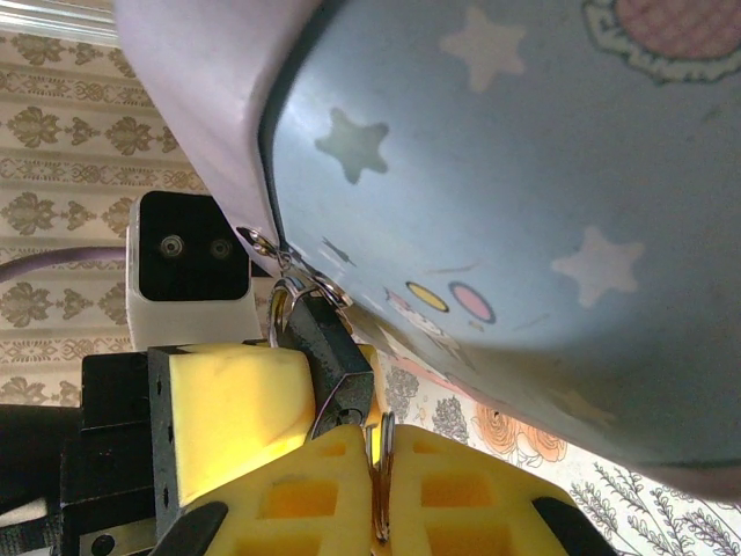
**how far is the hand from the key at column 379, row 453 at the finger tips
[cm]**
Around 1.5 cm to the key at column 379, row 453.

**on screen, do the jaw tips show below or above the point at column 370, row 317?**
The jaw tips appear below the point at column 370, row 317 in the image.

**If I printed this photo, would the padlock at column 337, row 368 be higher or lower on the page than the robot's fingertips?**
The padlock at column 337, row 368 is higher in the photo.

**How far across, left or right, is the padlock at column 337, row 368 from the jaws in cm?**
Just about 0.9 cm left.

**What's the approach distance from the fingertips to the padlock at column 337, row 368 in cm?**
Approx. 0.7 cm.

